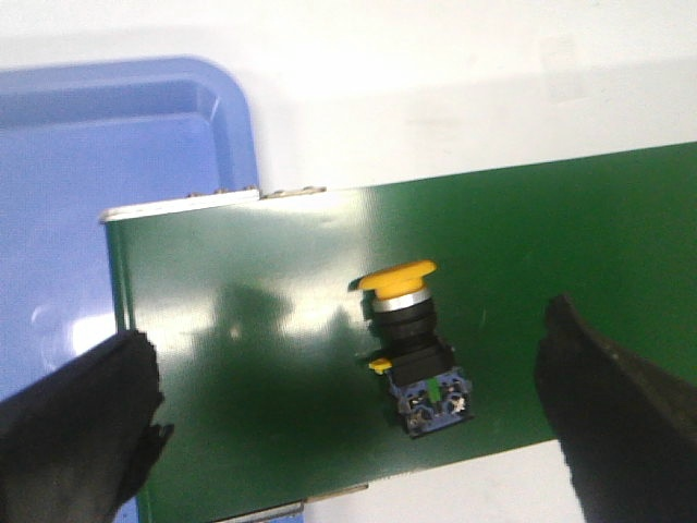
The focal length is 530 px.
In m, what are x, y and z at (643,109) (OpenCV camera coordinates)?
(0.215, -0.094, 0.395)

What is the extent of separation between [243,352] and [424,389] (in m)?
0.090

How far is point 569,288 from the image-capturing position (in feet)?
0.979

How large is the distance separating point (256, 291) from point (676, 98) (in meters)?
0.344

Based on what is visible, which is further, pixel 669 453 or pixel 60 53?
pixel 60 53

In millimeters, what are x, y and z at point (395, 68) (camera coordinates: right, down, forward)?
(32, -117, 371)

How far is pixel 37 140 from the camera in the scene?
320mm

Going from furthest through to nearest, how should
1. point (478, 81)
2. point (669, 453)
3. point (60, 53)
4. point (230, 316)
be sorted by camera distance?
point (478, 81), point (60, 53), point (230, 316), point (669, 453)

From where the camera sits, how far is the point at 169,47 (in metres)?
0.342

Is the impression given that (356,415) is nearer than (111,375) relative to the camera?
No

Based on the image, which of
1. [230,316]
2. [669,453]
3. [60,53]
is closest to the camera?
[669,453]

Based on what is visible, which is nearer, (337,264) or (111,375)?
(111,375)

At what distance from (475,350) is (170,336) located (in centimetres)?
15.6

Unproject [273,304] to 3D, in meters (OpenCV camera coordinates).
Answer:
(-0.038, 0.034, 0.270)

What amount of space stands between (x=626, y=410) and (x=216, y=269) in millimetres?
219

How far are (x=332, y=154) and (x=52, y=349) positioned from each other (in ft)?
0.671

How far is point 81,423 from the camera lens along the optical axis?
7.5 centimetres

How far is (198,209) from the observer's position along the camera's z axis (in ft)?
0.879

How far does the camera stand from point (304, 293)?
0.274m

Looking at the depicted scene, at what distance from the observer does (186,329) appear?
0.861 ft

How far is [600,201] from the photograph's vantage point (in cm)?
30.7

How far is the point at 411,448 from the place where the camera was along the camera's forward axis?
0.894ft

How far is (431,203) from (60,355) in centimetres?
22.9
